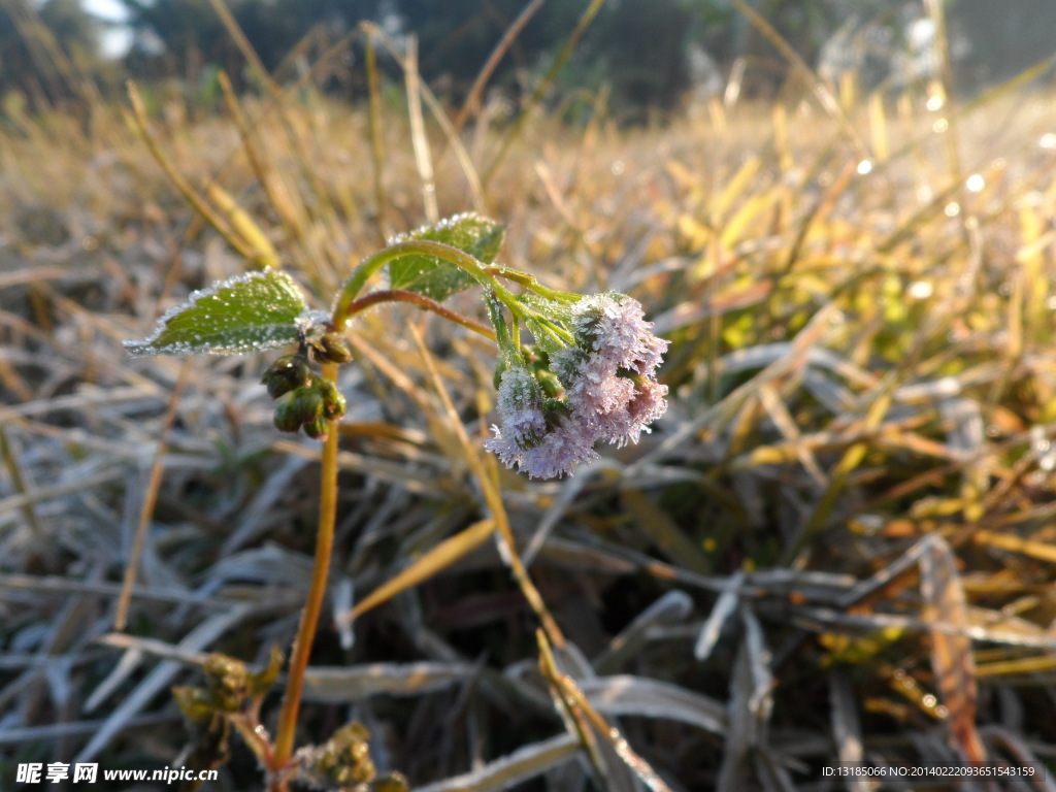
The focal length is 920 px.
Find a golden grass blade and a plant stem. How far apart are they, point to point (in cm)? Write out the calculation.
Golden grass blade: at (952, 645), depth: about 16.2 cm
Plant stem: at (312, 598), depth: about 11.1 cm
Difference in the image plane: about 10.2 cm
Depth difference = 16.2 - 11.1 = 5.1 cm
Distance = sqrt(difference in the image plane^2 + depth difference^2) = sqrt(10.2^2 + 5.1^2) = 11.4 cm
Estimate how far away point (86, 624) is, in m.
0.20
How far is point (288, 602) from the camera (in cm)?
18.8
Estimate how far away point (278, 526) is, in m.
0.21
